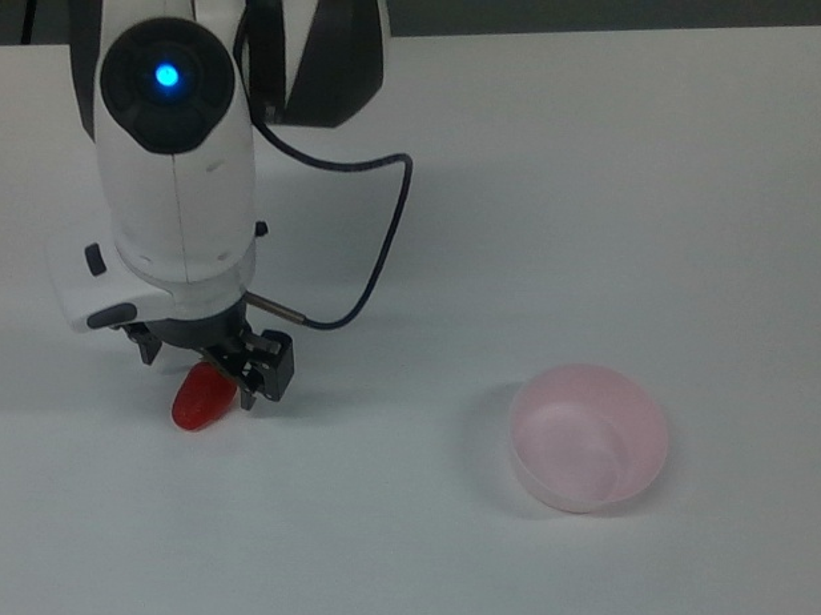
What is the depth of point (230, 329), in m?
0.80
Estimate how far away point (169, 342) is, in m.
0.80
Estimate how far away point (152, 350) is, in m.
0.92
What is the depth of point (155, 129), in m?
0.59
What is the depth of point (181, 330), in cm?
77.5
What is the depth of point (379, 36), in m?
0.68
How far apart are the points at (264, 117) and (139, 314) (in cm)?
14.1
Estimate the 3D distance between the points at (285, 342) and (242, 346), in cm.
3.0
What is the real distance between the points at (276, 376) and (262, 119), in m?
0.19
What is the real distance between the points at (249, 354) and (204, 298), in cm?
14.0
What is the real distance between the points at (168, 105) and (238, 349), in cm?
25.3
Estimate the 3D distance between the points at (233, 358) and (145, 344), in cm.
7.7
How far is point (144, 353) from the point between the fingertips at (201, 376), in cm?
4.8
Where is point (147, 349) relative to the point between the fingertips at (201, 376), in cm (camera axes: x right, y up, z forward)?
-4.0, 1.9, -1.9
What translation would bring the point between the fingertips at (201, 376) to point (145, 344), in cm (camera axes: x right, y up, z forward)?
-4.0, 2.2, -3.0
